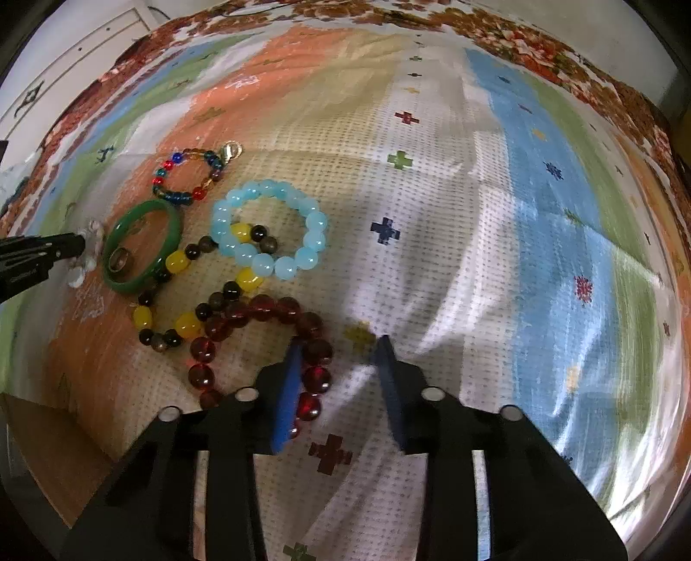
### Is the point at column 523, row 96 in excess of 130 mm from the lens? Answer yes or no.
yes

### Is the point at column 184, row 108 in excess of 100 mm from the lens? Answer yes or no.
yes

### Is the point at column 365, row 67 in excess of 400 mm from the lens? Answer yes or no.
no

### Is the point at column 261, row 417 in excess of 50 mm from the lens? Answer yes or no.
yes

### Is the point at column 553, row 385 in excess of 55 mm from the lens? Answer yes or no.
yes

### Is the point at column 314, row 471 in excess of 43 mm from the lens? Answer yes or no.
yes

